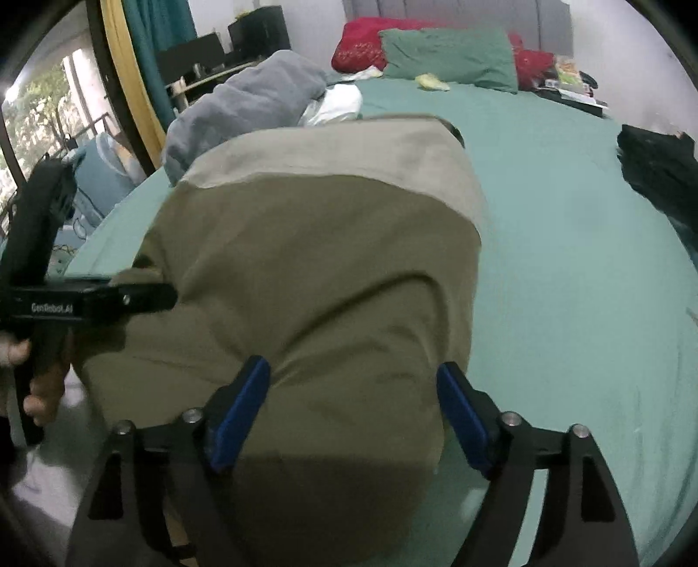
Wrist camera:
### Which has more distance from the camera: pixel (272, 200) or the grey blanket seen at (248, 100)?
The grey blanket seen at (248, 100).

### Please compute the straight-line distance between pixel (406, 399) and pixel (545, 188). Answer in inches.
11.8 inches.

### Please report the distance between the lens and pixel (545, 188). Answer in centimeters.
24.0 centimeters.

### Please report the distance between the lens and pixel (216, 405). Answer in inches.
2.8 inches.

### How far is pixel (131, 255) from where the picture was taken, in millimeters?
301 millimeters.

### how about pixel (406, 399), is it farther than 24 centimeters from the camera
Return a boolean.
False

